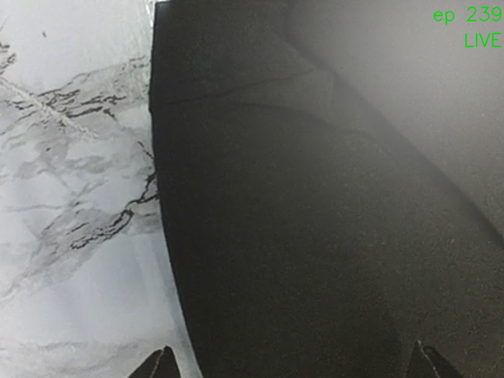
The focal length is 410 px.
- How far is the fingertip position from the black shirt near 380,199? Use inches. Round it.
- 2 inches
